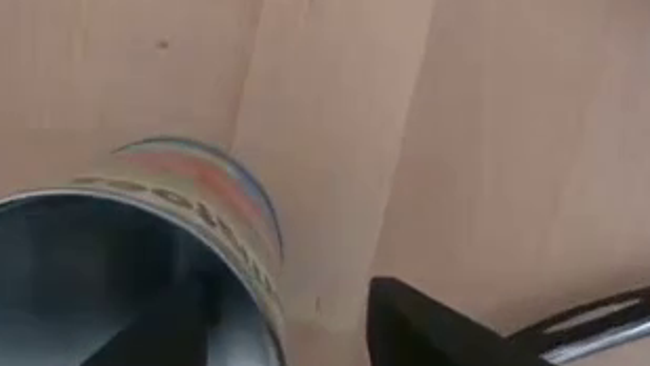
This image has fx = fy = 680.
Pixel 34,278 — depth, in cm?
11

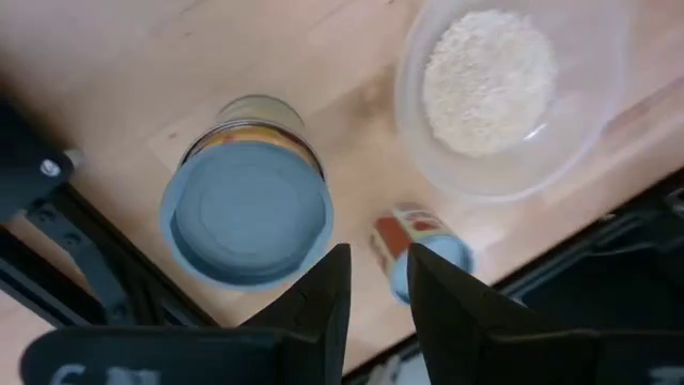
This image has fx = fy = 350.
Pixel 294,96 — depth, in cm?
23

